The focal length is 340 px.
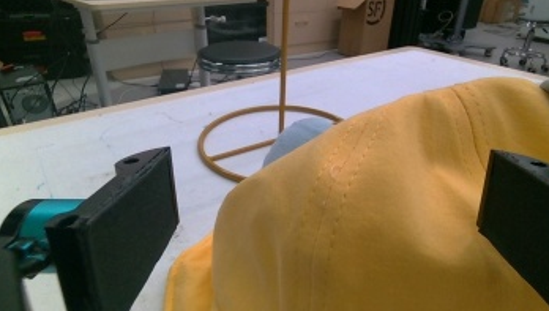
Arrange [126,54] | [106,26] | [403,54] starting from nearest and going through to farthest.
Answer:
[403,54] → [126,54] → [106,26]

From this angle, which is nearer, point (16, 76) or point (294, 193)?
point (294, 193)

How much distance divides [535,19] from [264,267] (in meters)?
3.717

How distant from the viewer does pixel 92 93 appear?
2.134 m

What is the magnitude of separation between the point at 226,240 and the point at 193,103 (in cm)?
29.6

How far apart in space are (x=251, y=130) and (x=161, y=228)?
0.268 metres

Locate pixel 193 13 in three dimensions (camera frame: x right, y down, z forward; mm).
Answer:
(-446, -785, 1894)

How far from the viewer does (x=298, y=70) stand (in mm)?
539

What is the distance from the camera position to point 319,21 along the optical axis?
120.19 inches

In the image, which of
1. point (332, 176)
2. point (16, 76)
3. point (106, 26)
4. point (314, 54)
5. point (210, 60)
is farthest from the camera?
point (314, 54)

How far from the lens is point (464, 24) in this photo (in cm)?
337.0

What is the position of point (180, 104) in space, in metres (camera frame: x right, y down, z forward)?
(-0.110, -0.060, 0.409)

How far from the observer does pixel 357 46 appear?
2965 millimetres

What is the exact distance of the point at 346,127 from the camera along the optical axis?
0.118 meters

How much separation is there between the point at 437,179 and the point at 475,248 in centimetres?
2.9

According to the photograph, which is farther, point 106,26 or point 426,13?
point 426,13

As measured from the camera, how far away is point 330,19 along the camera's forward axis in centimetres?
310.8

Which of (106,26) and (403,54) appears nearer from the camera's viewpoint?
(403,54)

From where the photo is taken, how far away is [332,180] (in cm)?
10.6

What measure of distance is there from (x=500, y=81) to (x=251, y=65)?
111.5cm

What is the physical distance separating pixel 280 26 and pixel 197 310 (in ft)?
9.748

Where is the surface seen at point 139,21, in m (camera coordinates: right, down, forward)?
(-0.891, -0.890, 2.292)

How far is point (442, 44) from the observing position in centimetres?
322.4
